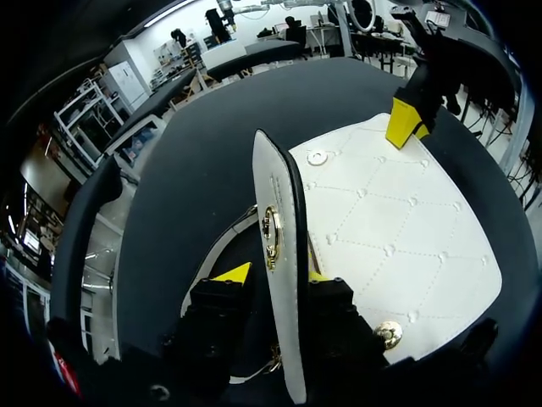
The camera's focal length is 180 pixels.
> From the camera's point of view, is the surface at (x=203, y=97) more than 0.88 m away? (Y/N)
N.
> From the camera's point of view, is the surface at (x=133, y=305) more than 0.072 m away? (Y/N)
Y.
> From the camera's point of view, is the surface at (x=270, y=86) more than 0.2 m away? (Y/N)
Y.
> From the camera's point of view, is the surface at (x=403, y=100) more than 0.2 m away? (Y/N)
N.
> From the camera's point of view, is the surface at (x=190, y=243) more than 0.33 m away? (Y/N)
N.
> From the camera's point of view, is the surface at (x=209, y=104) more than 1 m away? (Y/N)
N.
